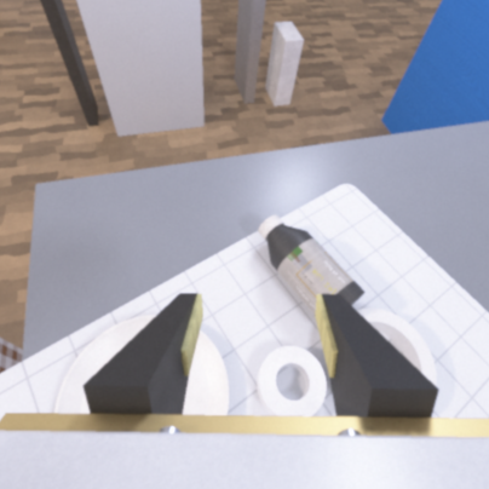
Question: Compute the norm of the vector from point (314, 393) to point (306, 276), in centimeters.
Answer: 10.6

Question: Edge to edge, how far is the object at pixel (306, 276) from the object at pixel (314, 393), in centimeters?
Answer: 3.0

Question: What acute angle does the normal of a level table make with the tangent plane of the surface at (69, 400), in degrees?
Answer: 57

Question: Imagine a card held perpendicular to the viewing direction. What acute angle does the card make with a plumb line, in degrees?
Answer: 60

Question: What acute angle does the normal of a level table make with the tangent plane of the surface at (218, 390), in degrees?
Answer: 57

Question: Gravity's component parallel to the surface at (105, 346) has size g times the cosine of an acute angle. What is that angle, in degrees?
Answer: 59

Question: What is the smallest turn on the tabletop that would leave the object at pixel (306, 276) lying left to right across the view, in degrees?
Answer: 53

